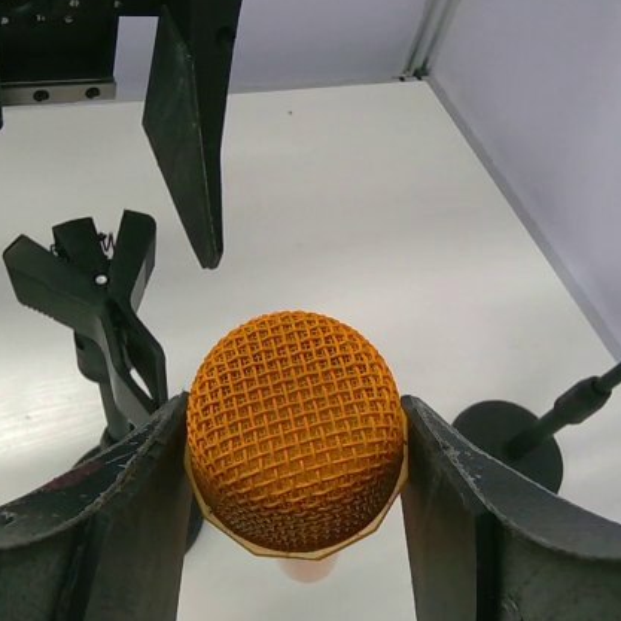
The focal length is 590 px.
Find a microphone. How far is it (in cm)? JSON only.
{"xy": [294, 460], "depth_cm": 10.1}
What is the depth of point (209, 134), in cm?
20.9
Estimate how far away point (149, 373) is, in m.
0.19
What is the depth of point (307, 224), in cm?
64.2
